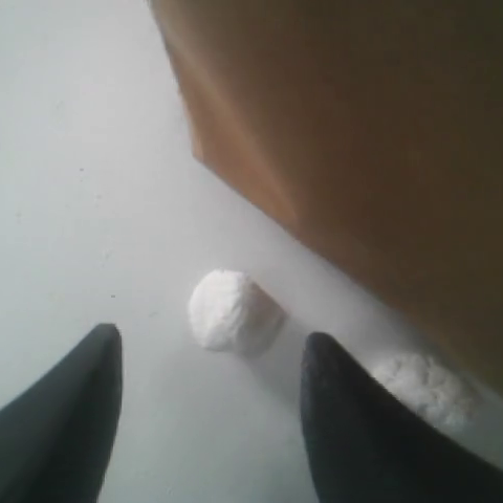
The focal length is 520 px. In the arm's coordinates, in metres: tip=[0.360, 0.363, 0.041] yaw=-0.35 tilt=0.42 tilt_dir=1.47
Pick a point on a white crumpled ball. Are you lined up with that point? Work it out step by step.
White crumpled ball: at (236, 309)
Spot straight below the gripper: (216, 354)
Offset right in the picture: about 0.005 m
Offset up in the picture: about 0.012 m
Picture right, in the arm's axes = (cos(yaw), sin(yaw)) = (cos(-0.35), sin(-0.35)) = (0.939, -0.343)
Picture up, in the arm's axes = (-sin(yaw), cos(yaw)) = (0.343, 0.939)
Move = offset right * picture right + offset up * picture up = 0.005 * (0.939, -0.343) + 0.012 * (0.343, 0.939) = (0.009, 0.010) m
New position = tip + move = (0.360, 0.363) + (0.009, 0.010) = (0.369, 0.373) m
Distance to move = sqrt(0.009^2 + 0.010^2) = 0.013 m
Lined up (within 0.02 m)? 0.013 < 0.02, so yes
